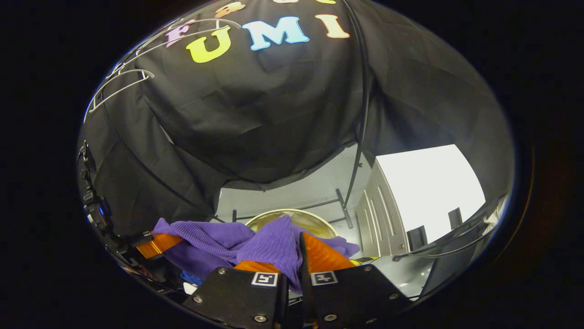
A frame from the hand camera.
The camera's distance to the point at (328, 84) comes out to 74.7 centimeters.
Measured point to point, the point at (227, 148) and the point at (393, 200) are 104.2 centimeters apart.
From the viewpoint of this photo, the point at (393, 200) is 31.4 centimeters away.
The z-distance from the camera to the point at (227, 148) is 99.5 centimeters.
